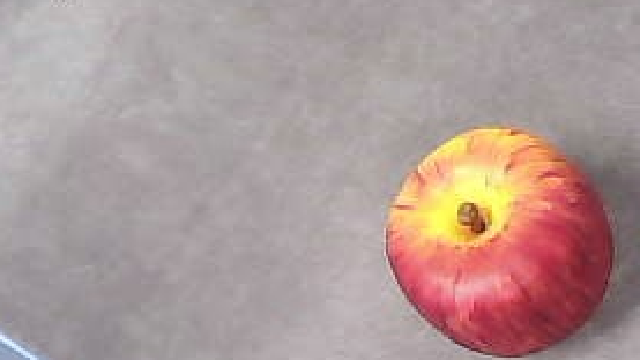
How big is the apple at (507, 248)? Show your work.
Real size ≈ 7.1 cm
Edges: (421, 162), (581, 322)
Size in pixels = √((581 - 421)² + (322 - 162)²) = 226 px
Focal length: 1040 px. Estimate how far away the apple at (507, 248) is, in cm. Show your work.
Depth = focal length × real size / size in pixels = 1040 × 7.1 / 226 = 32.7 cm
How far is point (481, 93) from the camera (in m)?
0.406
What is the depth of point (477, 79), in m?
0.409
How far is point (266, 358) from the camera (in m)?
0.401
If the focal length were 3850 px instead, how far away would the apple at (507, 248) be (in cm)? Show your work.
Depth = focal length × real size / size in pixels = 3850 × 7.1 / 226 = 121.0 cm
